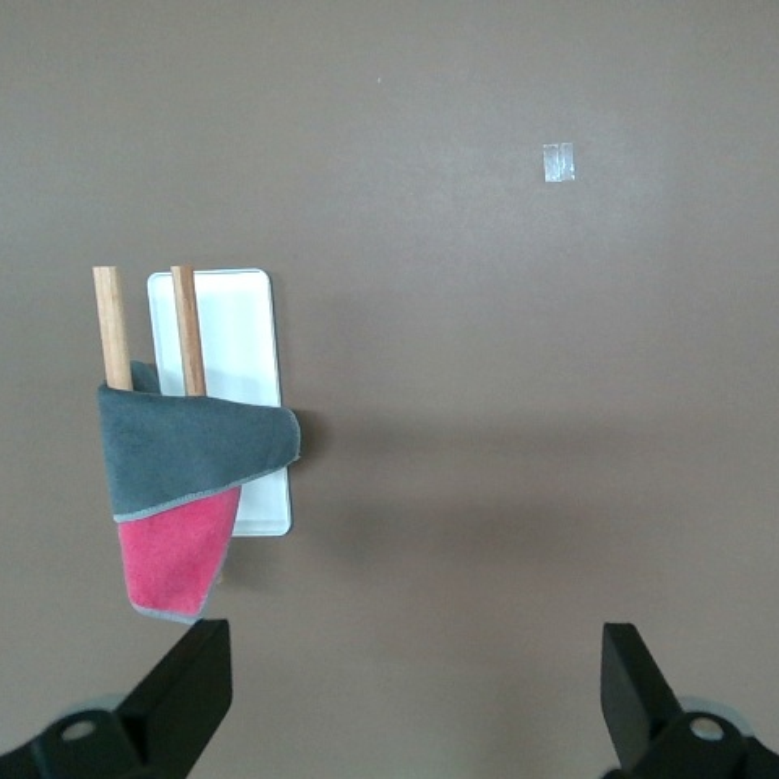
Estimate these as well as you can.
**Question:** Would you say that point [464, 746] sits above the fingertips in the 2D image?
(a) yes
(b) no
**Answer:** b

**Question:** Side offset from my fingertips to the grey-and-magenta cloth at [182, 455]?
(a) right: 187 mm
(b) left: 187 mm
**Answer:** b

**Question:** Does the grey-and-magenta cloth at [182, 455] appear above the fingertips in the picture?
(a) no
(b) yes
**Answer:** b

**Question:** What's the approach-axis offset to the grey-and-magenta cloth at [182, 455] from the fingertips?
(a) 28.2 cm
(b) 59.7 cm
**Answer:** a

